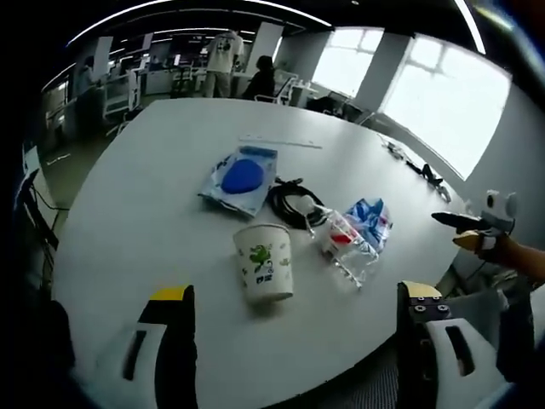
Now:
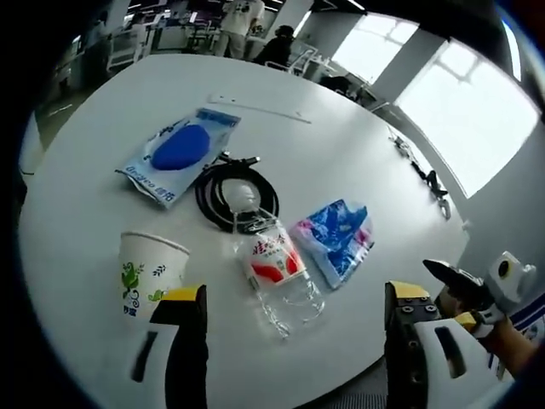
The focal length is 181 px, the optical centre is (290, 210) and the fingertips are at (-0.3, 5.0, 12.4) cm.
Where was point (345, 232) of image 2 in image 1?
[371, 218]
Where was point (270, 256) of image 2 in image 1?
[341, 229]
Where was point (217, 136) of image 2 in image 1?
[266, 166]
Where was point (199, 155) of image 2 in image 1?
[259, 180]
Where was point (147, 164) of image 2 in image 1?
[220, 190]
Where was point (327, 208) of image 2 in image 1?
[355, 206]
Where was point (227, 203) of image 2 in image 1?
[295, 209]
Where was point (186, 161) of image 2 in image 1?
[252, 185]
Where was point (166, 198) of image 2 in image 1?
[250, 211]
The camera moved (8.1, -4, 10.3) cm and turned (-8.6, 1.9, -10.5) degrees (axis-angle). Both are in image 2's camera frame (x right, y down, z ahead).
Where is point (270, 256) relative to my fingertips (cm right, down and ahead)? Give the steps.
Same point in image 1: (341, 229)
Lens distortion: too large to triangulate
Depth ~ 15.9 cm
Right of the camera ~ -1.8 cm
Down from the camera ~ 4.2 cm
From the fingertips = (right, down, depth) - fingertips = (-1.8, 4.2, 15.9) - (-0.3, 5.0, 12.4) = (-1.5, -0.8, 3.5) cm
If I closed now, would that point be between the fingertips? no
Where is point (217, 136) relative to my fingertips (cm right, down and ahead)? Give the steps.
Same point in image 1: (266, 166)
Lens distortion: too large to triangulate
Depth ~ 27.0 cm
Right of the camera ~ -12.3 cm
Down from the camera ~ -12.4 cm
From the fingertips = (right, down, depth) - fingertips = (-12.3, -12.4, 27.0) - (-0.3, 5.0, 12.4) = (-12.0, -17.4, 14.6) cm
If I closed now, would that point be between the fingertips? no
